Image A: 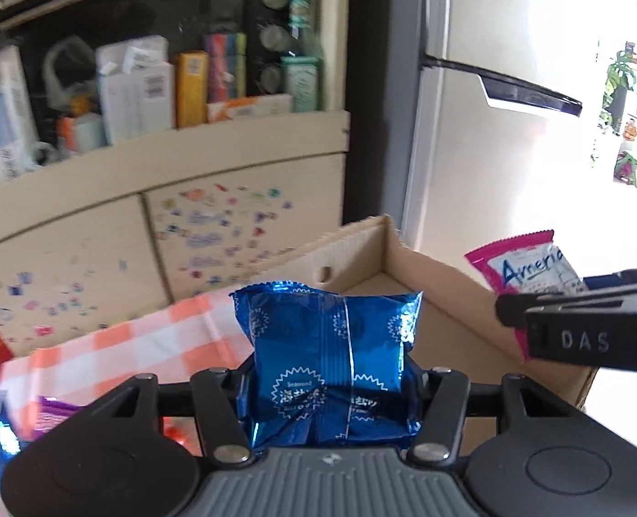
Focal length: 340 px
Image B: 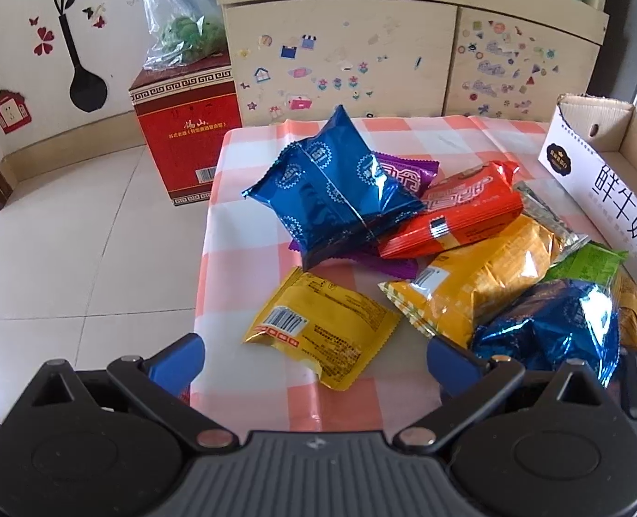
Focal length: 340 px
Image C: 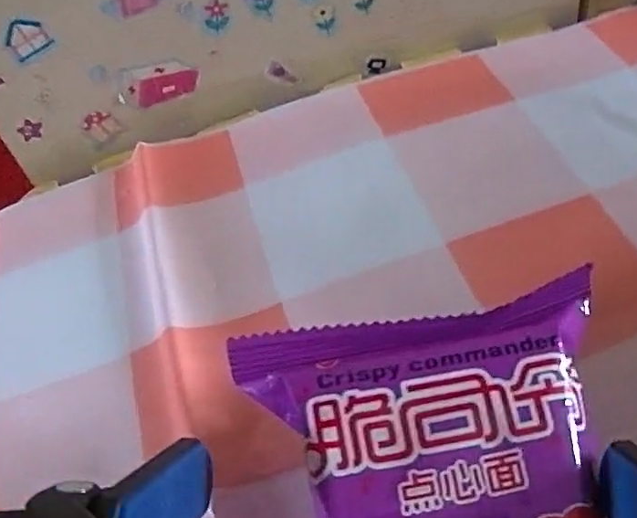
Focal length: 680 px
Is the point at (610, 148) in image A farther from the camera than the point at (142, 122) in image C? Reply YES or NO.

YES

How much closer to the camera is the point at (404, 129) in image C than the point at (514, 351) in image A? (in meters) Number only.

0.04

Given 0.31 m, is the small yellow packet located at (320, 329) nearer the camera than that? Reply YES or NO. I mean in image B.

YES

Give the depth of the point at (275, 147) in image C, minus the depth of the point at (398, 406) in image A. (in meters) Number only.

0.16

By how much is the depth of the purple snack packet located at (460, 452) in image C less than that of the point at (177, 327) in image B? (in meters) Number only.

0.40

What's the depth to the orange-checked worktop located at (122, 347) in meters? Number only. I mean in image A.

0.34

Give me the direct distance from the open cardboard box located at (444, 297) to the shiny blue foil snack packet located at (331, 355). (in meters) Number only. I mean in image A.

0.29

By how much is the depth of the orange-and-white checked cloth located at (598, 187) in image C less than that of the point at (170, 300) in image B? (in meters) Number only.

0.35

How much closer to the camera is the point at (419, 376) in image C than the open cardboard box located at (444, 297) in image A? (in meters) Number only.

0.21

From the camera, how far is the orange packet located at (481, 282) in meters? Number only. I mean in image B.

0.17

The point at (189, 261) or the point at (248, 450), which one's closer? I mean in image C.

point at (248, 450)

